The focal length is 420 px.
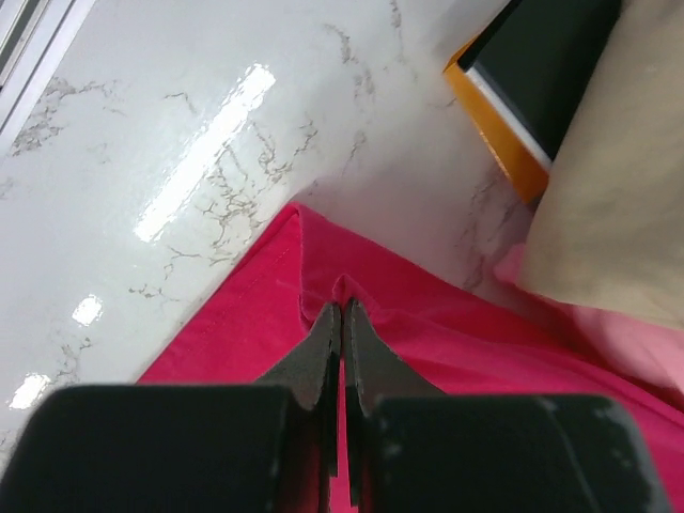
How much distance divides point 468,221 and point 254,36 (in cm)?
15.4

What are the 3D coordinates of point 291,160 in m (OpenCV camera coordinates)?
(-0.031, -0.053, 0.230)

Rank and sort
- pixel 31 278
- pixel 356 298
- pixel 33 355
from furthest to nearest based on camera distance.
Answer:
1. pixel 33 355
2. pixel 31 278
3. pixel 356 298

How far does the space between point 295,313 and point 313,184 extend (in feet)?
0.276

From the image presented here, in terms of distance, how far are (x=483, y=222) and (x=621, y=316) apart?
88 mm

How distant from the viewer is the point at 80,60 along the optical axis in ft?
0.660

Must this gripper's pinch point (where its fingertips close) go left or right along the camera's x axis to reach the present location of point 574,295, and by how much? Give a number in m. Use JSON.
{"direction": "right", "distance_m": 0.106}

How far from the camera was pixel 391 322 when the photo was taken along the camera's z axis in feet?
0.609

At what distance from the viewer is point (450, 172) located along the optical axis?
0.238m

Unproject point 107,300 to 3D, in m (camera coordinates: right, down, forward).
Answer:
(-0.151, 0.027, 0.261)

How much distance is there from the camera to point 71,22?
19.6cm

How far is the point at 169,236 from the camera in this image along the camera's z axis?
0.245m

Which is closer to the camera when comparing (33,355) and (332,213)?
(332,213)

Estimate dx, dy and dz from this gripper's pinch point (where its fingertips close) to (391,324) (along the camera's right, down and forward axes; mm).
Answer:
(21, 11, 36)

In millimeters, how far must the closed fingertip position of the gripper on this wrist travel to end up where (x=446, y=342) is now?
70

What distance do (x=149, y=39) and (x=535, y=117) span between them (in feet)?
0.614

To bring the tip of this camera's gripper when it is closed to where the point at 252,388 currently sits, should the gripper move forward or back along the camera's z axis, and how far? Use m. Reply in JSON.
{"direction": "back", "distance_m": 0.115}

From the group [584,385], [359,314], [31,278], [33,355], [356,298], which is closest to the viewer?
[359,314]

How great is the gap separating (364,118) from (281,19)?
0.202ft

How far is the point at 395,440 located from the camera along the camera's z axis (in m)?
0.032

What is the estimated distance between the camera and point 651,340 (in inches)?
8.16

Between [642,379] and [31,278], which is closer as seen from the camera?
[642,379]

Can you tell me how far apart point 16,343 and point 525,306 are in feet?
1.102

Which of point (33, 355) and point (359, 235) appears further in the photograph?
point (33, 355)

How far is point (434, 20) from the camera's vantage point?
0.204m

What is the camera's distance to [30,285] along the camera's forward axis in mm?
253

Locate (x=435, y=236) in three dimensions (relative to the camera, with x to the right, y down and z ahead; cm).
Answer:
(5.3, -1.3, 25.6)
